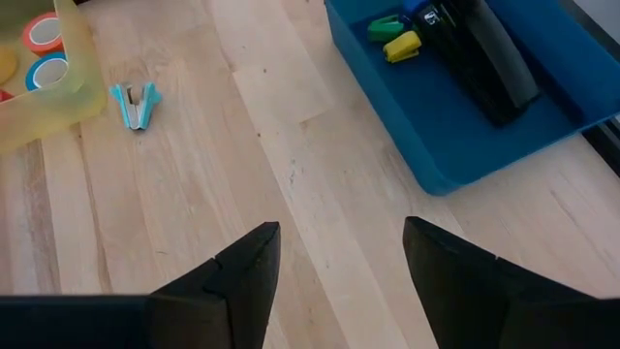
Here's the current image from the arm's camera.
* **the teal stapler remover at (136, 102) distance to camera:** 14.1 inches
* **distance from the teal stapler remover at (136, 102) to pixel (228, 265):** 14.0 inches
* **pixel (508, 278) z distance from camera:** 2.5 inches
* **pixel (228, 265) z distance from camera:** 2.7 inches
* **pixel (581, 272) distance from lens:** 10.7 inches
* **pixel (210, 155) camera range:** 13.4 inches
